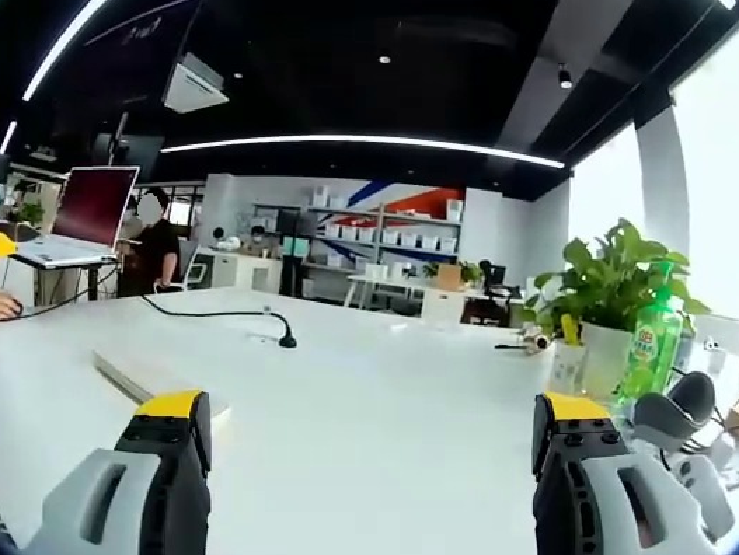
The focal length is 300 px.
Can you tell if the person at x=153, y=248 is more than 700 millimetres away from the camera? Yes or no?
Yes
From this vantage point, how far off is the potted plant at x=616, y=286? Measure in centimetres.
Around 43.8 centimetres.
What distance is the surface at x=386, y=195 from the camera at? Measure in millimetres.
It's roughly 5405 millimetres from the lens.
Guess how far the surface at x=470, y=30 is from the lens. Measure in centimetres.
169.8 centimetres.
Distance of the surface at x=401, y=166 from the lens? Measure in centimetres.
Maybe 528.9 centimetres.
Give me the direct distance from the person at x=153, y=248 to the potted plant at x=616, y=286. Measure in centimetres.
Looks like 244.2 centimetres.
